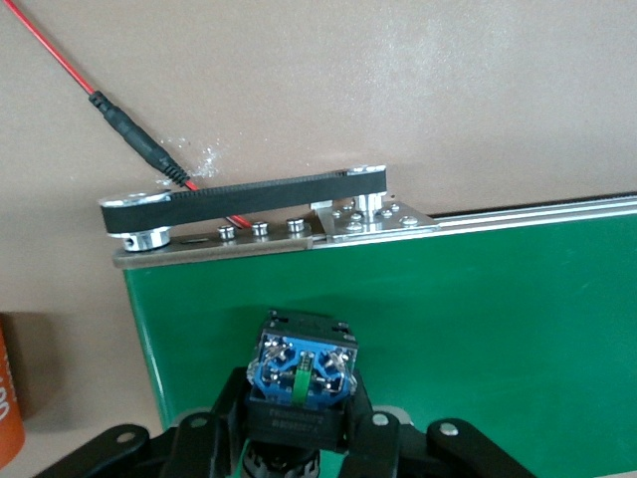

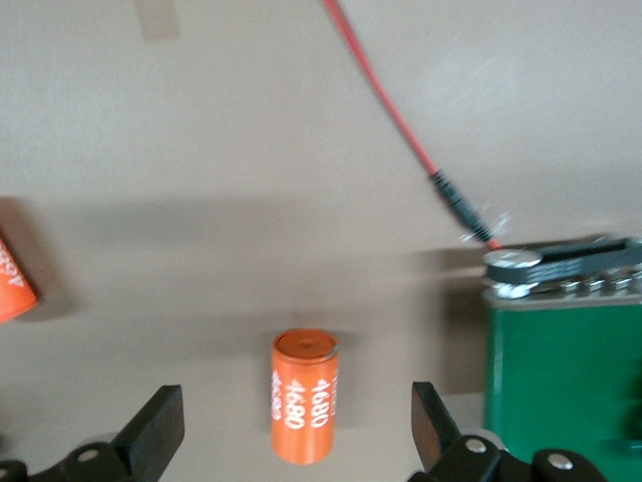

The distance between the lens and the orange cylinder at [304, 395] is 9.9 inches.
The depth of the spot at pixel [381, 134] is 10.0 inches.
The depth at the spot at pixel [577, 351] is 8.6 inches.
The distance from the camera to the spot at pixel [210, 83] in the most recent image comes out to 9.7 inches.
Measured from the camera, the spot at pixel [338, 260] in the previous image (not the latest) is 6.3 inches away.
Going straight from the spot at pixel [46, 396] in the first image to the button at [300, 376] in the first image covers 7.9 inches.
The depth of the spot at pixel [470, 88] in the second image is 9.8 inches.
